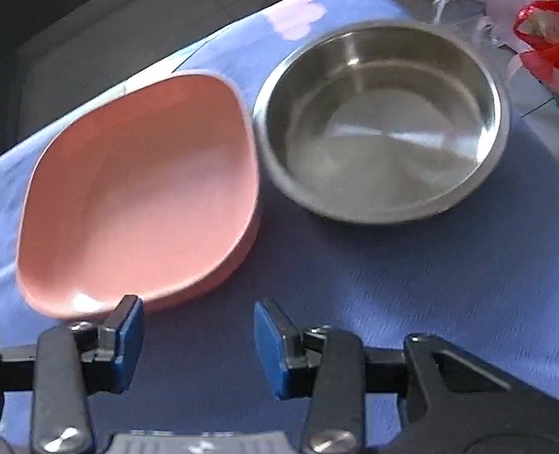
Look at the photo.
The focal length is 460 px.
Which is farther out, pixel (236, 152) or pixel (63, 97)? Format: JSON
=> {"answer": "pixel (63, 97)"}
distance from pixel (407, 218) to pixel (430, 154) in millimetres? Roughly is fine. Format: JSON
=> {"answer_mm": 55}
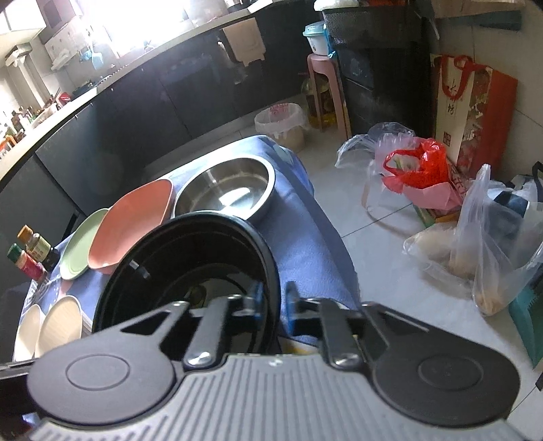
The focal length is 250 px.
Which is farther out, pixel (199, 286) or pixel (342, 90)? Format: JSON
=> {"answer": "pixel (342, 90)"}
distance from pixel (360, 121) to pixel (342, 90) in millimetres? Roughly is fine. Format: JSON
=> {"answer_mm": 163}
